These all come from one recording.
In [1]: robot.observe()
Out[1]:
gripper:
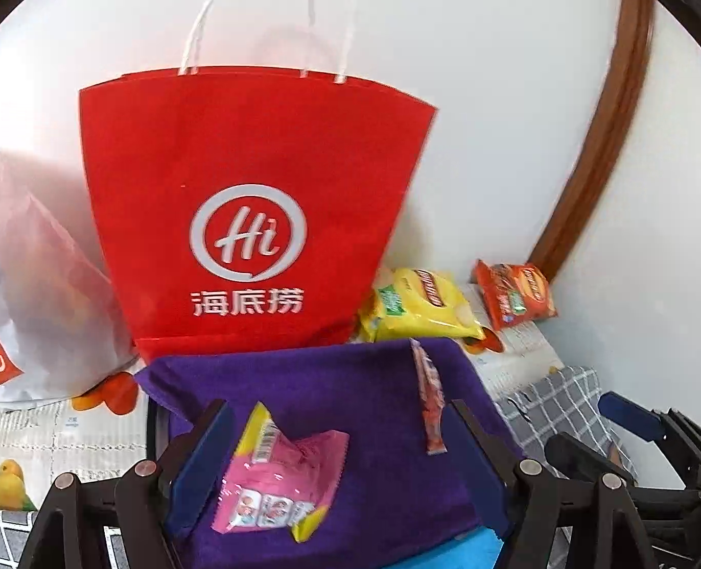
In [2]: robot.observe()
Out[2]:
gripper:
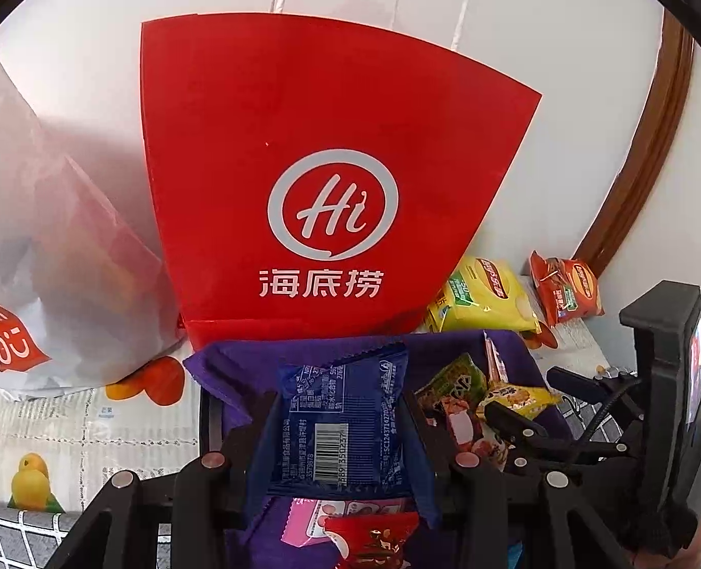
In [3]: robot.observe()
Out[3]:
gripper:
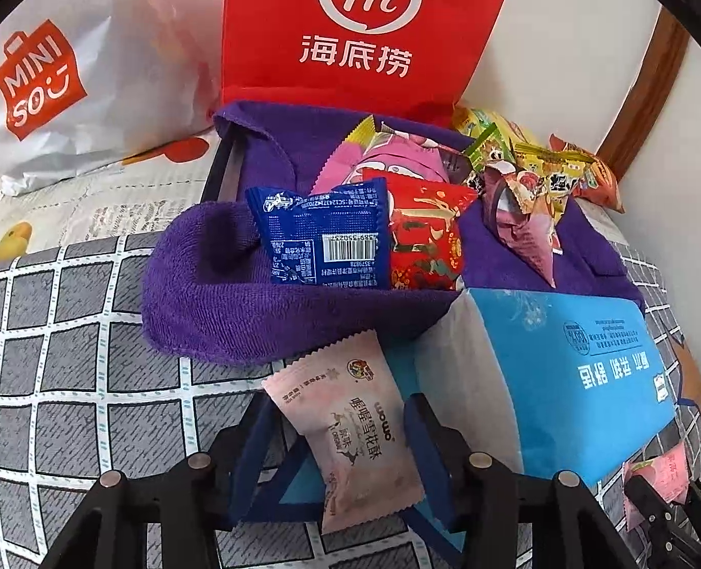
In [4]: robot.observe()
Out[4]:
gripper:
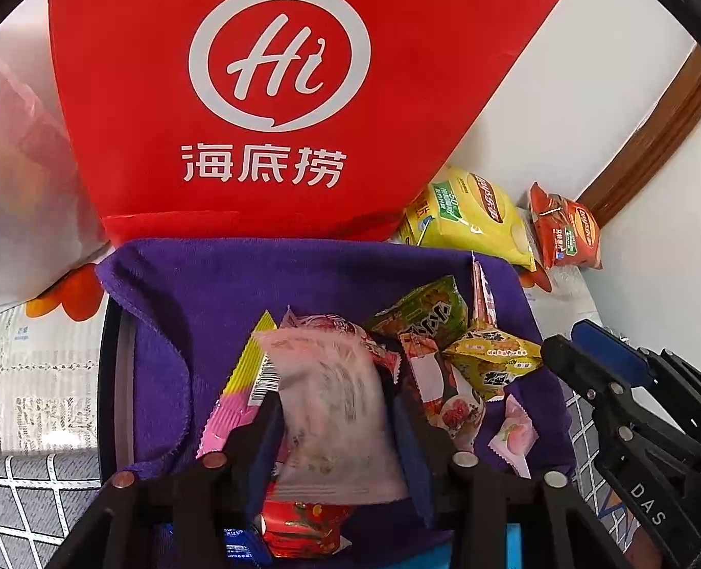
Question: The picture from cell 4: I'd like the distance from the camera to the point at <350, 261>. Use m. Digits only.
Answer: 0.229

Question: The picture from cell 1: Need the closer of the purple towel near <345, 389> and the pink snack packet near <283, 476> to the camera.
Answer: pink snack packet

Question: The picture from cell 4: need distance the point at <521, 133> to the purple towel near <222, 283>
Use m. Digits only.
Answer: 0.392

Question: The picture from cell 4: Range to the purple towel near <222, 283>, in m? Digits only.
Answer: 0.203

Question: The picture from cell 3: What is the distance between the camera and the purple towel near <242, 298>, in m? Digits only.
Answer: 0.106

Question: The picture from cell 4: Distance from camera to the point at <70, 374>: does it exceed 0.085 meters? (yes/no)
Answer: Yes.

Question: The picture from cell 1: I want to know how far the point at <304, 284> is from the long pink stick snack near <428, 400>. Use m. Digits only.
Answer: 0.169

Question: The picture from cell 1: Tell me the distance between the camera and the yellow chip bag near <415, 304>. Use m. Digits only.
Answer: 0.379

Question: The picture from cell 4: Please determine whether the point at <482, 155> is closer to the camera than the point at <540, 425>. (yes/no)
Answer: No.

